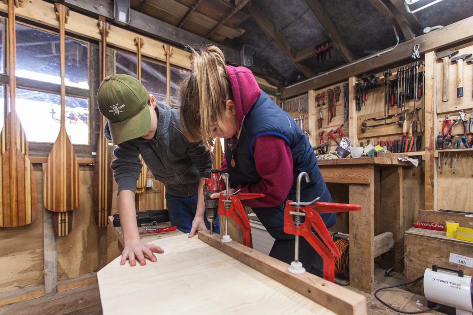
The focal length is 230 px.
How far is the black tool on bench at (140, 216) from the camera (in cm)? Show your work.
Edges: (112, 220), (168, 216)
True size parallel to the image plane ≈ 39.1 cm
Size in pixels = sqrt((168 - 112)^2 + (220 - 216)^2) = 56 px
Distance = focal length * true size / size in pixels = 230 * 39.1 / 56 = 160.6 cm
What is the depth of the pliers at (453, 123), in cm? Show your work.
Edges: (463, 110), (463, 135)
True size parallel to the image plane ≈ 22.5 cm
Size in pixels = 135 - 110 = 25 px
Distance = focal length * true size / size in pixels = 230 * 22.5 / 25 = 207.0 cm
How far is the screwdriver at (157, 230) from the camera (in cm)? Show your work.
Edges: (139, 232), (176, 228)
True size parallel to the image plane ≈ 22.7 cm
Size in pixels = sqrt((176 - 139)^2 + (232 - 228)^2) = 37 px
Distance = focal length * true size / size in pixels = 230 * 22.7 / 37 = 141.1 cm
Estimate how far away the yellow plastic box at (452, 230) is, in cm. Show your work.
Edges: (452, 221), (452, 237)
True size parallel to the image plane ≈ 11.0 cm
Size in pixels = 237 - 221 = 16 px
Distance = focal length * true size / size in pixels = 230 * 11.0 / 16 = 158.1 cm
